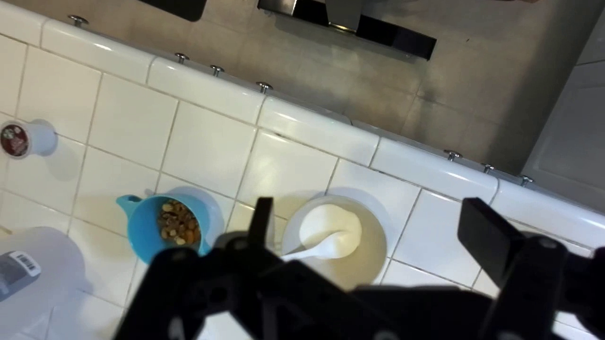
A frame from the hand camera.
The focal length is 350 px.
Work out how far the point at 553,222 is from the camera's viewpoint.
A. 86.5 cm B. 11.0 cm C. 43.4 cm D. 21.8 cm
Answer: C. 43.4 cm
please estimate depth for the white spoon seen at 326,248
A. 111.0 cm B. 70.2 cm C. 44.5 cm D. 28.1 cm
Answer: C. 44.5 cm
What distance separates the grey bowl seen at 371,250 from the camera?
A. 20.0 cm B. 91.2 cm C. 9.4 cm D. 42.7 cm
Answer: D. 42.7 cm
What distance is the blue cup seen at 142,231 from the camera at?
A. 22.9 cm B. 11.8 cm C. 6.0 cm D. 44.5 cm
Answer: D. 44.5 cm
